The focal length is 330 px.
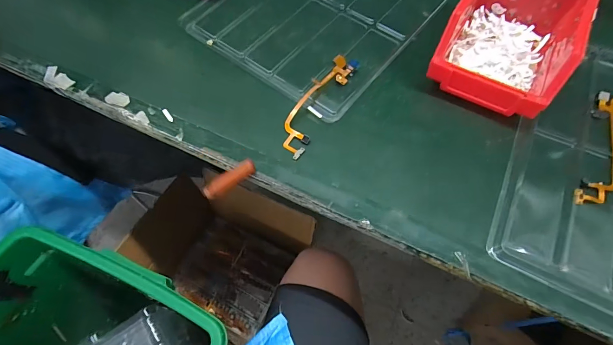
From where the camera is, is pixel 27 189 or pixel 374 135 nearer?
pixel 374 135

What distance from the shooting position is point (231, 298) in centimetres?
81.6

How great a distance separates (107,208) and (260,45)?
0.464m

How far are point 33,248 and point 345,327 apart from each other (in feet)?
1.363

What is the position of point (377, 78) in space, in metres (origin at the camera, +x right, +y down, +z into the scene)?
(0.074, -0.097, 0.345)

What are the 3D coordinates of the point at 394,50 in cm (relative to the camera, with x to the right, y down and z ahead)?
(9.6, -13.3, 36.2)

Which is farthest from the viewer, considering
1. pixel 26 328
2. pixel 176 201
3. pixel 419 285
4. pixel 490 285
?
pixel 419 285

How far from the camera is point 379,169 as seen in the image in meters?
0.293

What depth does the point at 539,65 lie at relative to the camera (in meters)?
0.338

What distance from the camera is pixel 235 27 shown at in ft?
1.265

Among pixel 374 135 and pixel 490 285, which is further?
pixel 374 135

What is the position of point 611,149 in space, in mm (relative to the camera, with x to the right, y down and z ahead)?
(275, -20, 299)

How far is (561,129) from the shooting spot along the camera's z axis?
0.310 metres

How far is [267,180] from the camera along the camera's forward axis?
290 mm

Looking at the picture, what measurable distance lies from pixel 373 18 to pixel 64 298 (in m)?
0.605

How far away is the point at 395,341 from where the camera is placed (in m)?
0.877

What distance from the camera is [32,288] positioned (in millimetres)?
460

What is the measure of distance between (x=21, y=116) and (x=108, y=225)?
2.033 ft

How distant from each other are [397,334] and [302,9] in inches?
32.70

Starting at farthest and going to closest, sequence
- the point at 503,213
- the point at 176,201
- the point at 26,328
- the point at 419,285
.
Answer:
the point at 419,285
the point at 176,201
the point at 26,328
the point at 503,213

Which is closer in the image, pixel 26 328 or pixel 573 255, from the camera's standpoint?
pixel 573 255

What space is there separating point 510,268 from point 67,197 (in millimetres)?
645

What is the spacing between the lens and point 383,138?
1.011 ft
